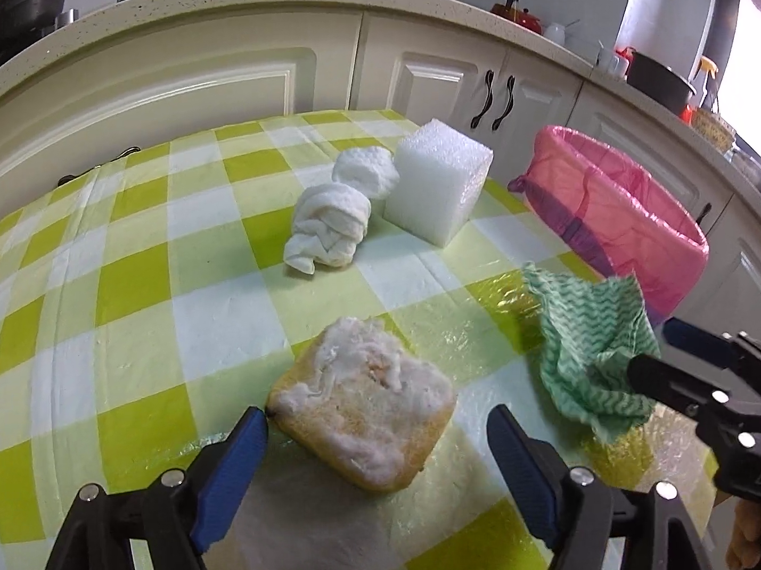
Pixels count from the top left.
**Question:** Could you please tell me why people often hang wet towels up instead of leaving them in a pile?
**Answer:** Hanging them lets air reach more of the fabric, so they dry faster and are less likely to smell musty.

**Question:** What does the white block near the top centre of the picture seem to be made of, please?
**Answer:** It seems to be made of foam.

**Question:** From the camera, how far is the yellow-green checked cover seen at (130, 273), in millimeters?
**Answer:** 171

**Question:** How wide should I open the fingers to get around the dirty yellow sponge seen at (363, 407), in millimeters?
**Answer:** 63

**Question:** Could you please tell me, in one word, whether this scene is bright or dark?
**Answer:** Bright

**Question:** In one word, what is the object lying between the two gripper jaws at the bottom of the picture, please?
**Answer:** Sponge

